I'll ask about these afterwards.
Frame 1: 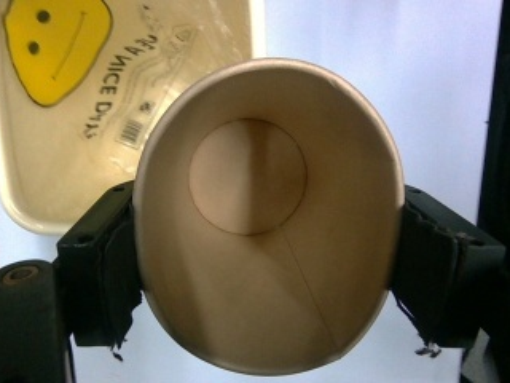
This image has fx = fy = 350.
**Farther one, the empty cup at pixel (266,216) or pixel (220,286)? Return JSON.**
{"result": "empty cup at pixel (266,216)"}

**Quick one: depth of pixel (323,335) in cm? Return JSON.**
{"result_cm": 9.1}

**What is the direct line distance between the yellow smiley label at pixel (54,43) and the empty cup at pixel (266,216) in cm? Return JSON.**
{"result_cm": 18.8}

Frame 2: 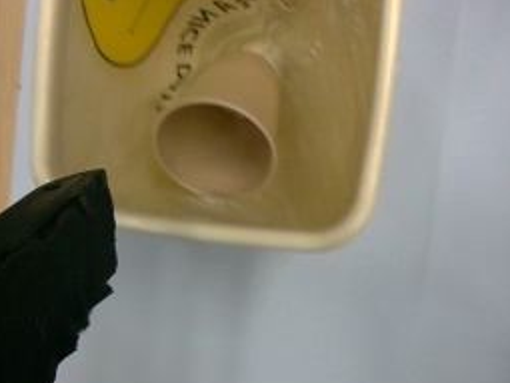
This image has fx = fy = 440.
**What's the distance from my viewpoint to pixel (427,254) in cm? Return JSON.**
{"result_cm": 32.1}

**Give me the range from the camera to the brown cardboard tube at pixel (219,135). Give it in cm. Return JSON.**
{"result_cm": 27.3}

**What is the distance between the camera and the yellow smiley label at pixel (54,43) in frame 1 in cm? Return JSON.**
{"result_cm": 22.1}

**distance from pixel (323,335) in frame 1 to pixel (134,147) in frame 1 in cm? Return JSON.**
{"result_cm": 25.0}

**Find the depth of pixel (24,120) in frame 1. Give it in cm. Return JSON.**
{"result_cm": 21.1}

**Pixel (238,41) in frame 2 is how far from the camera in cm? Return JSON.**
{"result_cm": 29.9}

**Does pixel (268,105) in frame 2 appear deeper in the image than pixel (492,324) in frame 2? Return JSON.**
{"result": false}

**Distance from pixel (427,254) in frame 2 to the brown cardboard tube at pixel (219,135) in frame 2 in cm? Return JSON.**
{"result_cm": 17.9}

